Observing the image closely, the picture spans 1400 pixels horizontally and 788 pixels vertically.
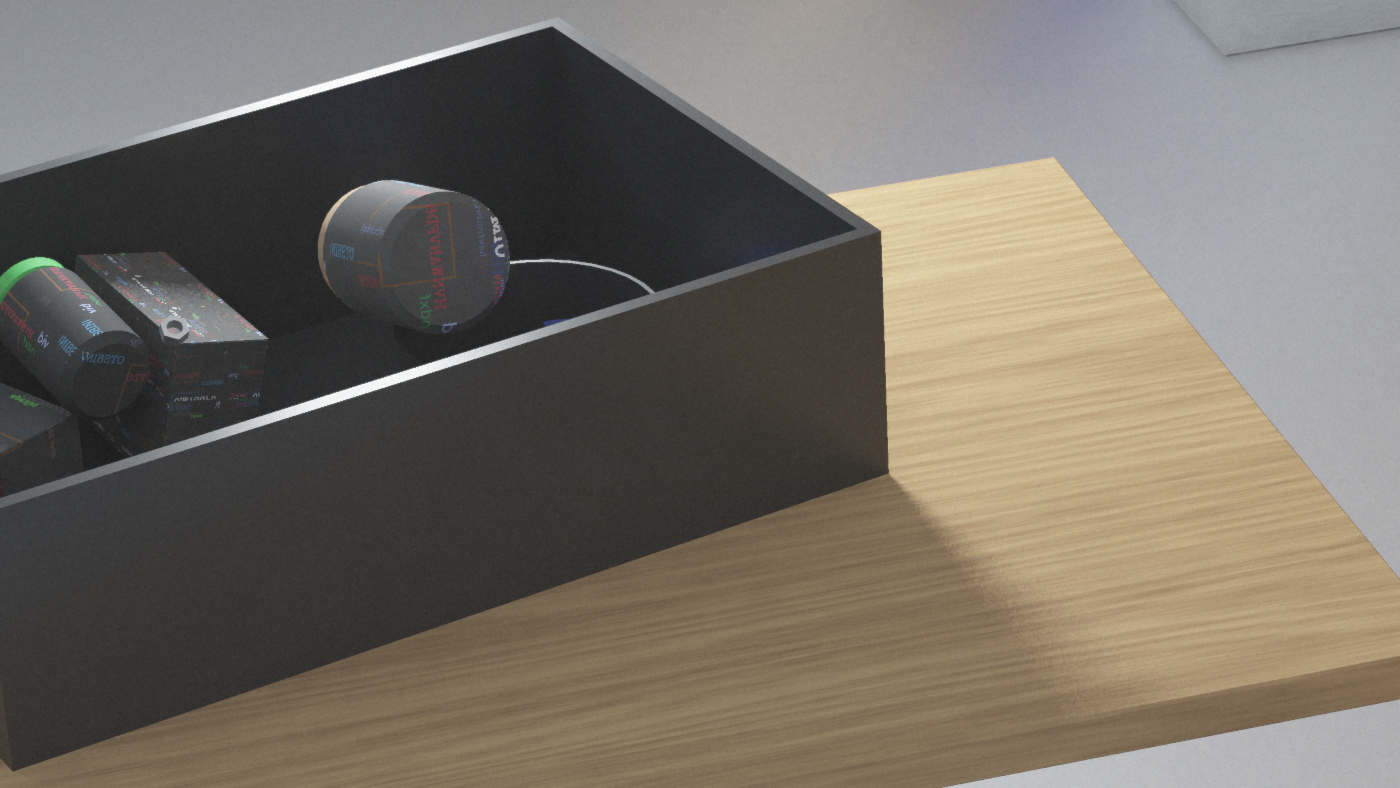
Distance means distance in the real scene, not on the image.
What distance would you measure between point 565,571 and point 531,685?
11.8 centimetres

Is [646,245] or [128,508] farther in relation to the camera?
[646,245]

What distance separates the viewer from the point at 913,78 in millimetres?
5129

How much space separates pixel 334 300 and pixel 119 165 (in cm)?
20.1

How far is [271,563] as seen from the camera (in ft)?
9.433

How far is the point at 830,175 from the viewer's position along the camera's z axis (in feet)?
16.189

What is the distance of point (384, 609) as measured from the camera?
115.43 inches

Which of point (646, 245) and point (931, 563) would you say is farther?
point (646, 245)

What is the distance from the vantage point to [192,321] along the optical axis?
3093 mm

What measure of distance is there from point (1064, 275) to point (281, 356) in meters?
0.529

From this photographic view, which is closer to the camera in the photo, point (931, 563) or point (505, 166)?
point (931, 563)

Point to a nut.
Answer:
[174, 324]

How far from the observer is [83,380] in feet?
9.938

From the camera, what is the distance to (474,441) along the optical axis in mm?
2918

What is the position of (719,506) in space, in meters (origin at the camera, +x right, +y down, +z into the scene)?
(0.012, 0.069, 3.037)

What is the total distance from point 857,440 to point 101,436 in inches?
19.51

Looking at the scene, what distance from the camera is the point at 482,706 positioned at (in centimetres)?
287.6

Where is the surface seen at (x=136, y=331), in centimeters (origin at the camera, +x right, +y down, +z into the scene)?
(-35.4, -3.9, 310.1)
